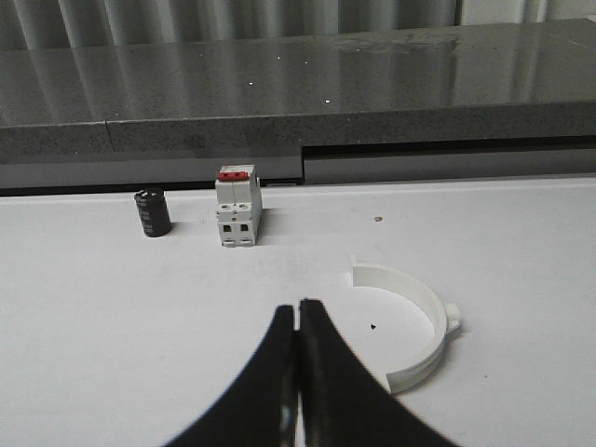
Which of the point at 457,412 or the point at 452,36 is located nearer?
the point at 457,412

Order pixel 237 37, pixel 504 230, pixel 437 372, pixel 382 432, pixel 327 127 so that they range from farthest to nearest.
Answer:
pixel 237 37 → pixel 327 127 → pixel 504 230 → pixel 437 372 → pixel 382 432

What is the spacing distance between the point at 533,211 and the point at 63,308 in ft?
1.552

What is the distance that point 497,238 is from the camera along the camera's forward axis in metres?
0.455

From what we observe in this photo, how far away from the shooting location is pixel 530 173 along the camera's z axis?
0.569m

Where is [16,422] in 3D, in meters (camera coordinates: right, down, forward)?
(-0.183, 0.138, 0.303)

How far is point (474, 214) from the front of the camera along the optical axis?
498 millimetres

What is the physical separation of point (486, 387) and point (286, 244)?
9.05 inches

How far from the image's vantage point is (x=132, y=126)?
537 mm

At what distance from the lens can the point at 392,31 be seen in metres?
0.980

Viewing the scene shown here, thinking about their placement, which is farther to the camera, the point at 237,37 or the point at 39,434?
the point at 237,37

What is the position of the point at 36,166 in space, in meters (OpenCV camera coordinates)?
(-0.337, -0.061, 0.603)

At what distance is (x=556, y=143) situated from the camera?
558 millimetres

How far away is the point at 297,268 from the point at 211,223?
0.437 ft

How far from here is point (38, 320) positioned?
39.2 cm

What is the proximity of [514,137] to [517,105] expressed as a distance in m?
0.037

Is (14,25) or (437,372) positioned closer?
(437,372)

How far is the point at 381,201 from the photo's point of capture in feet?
1.759

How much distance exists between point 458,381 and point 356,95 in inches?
14.76

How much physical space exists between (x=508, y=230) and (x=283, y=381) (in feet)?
1.462

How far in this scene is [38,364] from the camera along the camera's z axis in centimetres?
34.7

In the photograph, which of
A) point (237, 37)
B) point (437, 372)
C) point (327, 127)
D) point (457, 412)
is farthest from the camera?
point (237, 37)

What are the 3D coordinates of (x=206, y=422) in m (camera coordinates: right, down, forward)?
(-0.013, 0.030, 0.067)
